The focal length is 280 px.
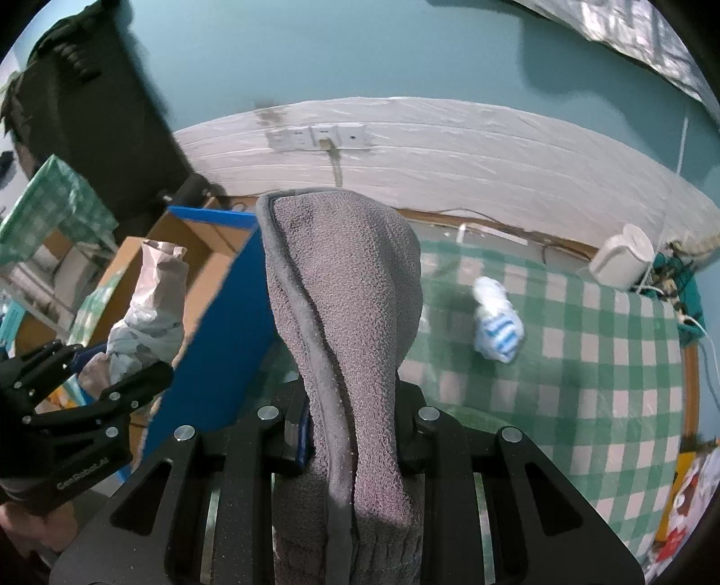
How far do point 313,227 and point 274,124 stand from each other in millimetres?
843

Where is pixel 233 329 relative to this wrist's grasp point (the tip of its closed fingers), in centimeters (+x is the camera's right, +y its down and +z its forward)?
(-11.2, -0.1, 12.2)

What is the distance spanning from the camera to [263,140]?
2.653 feet

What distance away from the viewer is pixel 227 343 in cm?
24.7

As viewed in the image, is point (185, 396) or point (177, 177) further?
point (177, 177)

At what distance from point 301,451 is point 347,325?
42mm

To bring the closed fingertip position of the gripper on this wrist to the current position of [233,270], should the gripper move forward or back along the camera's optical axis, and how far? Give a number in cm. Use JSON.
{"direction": "forward", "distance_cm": 10.4}

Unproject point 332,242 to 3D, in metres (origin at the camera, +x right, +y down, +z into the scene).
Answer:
(-0.006, -0.018, 0.100)

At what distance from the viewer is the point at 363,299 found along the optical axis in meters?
0.091

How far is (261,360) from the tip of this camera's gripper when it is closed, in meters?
0.207

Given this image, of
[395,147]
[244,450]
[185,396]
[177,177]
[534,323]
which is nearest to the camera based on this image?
[244,450]

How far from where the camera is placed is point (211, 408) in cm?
24.0

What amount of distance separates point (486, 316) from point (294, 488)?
25.6 cm

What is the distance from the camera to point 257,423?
7.3 cm

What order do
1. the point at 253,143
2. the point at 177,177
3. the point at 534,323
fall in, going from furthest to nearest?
the point at 177,177
the point at 253,143
the point at 534,323

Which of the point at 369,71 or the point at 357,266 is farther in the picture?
the point at 369,71

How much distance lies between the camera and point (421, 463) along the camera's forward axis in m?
0.064

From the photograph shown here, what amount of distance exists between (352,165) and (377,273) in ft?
2.637

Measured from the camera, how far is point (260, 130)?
774 mm

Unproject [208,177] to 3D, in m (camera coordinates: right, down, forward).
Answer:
(-0.631, -0.516, 1.066)

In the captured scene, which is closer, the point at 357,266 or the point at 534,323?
the point at 357,266

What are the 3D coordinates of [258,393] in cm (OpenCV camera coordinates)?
(-10.0, 11.4, 28.5)

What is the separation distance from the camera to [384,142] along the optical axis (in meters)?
0.692

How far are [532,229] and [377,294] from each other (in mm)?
878

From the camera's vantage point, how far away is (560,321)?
0.270 metres

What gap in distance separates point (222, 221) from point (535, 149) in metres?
0.708

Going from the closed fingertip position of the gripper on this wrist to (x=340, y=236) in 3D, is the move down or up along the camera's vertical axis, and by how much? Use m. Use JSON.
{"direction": "up", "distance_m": 0.057}
